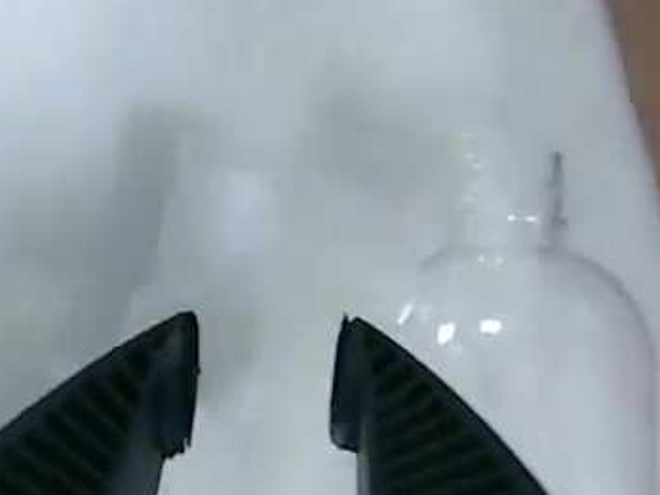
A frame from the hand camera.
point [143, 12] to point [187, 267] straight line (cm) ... 4.7
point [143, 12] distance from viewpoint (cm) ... 15.3
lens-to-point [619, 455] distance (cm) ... 17.4
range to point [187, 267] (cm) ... 15.2
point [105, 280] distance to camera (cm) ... 14.8
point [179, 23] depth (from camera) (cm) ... 15.5
